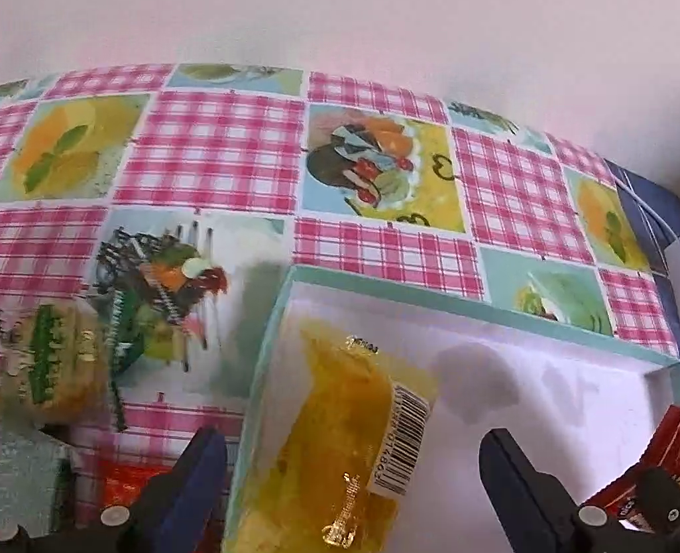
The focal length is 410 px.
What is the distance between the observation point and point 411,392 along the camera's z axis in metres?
0.163

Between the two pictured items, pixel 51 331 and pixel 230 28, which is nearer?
pixel 51 331

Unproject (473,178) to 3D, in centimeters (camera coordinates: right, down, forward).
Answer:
(10.7, -8.1, 31.3)

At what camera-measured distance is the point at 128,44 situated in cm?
30.3

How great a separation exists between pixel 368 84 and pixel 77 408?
342 mm

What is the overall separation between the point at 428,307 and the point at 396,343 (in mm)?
26

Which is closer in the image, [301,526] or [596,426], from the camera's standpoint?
[301,526]

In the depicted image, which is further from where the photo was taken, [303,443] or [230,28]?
[230,28]

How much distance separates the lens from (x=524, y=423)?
0.679 feet

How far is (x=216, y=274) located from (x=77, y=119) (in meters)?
0.204

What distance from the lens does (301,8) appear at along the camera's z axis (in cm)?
29.7

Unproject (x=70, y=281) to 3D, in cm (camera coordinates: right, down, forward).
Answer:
(-16.1, -0.2, 20.5)

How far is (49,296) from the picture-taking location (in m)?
0.197

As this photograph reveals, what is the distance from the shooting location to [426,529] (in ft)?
0.547

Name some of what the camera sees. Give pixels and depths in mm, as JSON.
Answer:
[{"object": "barcode", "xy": [401, 440], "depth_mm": 146}, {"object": "red packet", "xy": [671, 463], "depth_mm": 125}]

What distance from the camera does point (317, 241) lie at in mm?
252

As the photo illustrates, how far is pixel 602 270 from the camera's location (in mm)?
300

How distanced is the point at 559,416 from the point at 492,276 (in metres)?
0.104
